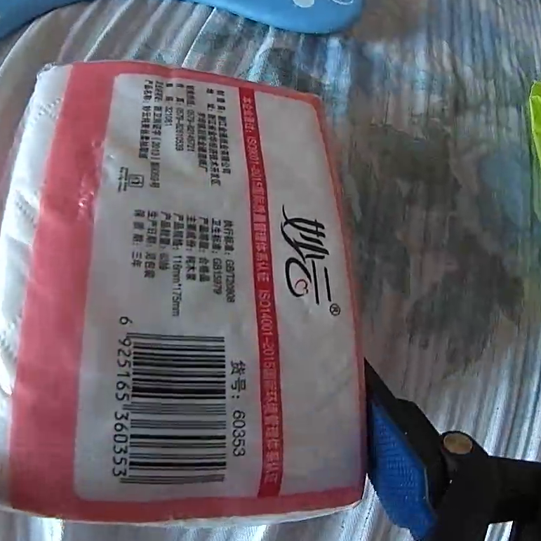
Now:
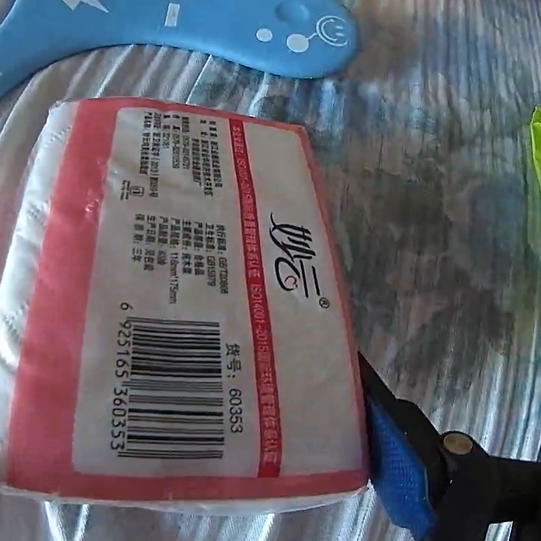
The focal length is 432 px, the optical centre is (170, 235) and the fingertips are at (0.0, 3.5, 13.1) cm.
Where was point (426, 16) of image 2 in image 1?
out of view
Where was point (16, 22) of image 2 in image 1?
out of view
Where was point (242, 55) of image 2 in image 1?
[247, 8]
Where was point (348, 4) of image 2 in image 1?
out of view
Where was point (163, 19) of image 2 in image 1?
out of view
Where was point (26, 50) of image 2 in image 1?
out of view
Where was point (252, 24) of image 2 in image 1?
out of view
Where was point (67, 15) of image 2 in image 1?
out of view
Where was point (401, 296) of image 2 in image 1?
[410, 252]
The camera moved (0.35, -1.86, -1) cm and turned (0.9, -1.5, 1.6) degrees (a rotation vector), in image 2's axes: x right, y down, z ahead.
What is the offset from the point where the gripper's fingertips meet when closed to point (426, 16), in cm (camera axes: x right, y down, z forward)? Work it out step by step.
Same point in image 1: out of view, so can't triangulate
Estimated depth ~ 21.2 cm
Right of the camera ~ 16.2 cm
Down from the camera ~ -13.9 cm
From the fingertips = (right, down, depth) - fingertips = (16.2, -13.9, 21.2) - (0.0, 3.5, 13.1) = (16.2, -17.4, 8.1) cm
Between the fingers? no
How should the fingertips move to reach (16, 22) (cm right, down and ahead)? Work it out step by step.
Same point in image 1: out of view, so can't triangulate
Estimated depth ~ 18.9 cm
Right of the camera ~ -7.8 cm
Down from the camera ~ -10.7 cm
From the fingertips = (right, down, depth) - fingertips = (-7.8, -10.7, 18.9) - (0.0, 3.5, 13.1) = (-7.8, -14.2, 5.8) cm
Between the fingers? no
